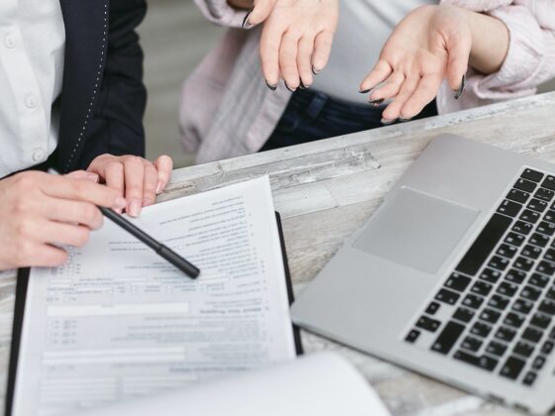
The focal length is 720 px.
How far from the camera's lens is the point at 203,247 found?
0.77 metres

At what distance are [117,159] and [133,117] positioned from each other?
36 cm

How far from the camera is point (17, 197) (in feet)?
2.43

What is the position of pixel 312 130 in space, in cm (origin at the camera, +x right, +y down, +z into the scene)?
(6, -14, 131)

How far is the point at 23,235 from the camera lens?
72 cm

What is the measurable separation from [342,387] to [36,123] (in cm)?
66

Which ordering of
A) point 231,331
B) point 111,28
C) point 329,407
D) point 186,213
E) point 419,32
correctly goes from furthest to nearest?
point 111,28 > point 419,32 > point 186,213 > point 231,331 > point 329,407

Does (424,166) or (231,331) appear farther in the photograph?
(424,166)

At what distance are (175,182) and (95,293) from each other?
0.22 meters

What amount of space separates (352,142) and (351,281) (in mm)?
275

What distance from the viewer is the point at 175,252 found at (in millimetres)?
760

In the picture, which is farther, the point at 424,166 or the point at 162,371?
the point at 424,166

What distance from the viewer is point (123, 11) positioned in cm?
119

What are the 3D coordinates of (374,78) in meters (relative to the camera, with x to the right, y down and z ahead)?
(0.12, -0.16, 0.93)

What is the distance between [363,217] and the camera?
32.6 inches

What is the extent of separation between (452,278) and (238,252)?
218mm

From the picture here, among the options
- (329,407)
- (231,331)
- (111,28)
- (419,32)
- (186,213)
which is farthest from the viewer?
(111,28)

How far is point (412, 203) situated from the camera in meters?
0.83

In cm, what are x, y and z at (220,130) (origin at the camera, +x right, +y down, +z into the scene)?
(-11, -15, 136)

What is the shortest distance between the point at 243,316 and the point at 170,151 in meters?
1.54

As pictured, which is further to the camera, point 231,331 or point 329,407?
point 231,331

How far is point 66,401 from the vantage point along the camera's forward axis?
611mm

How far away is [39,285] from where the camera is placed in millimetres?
727
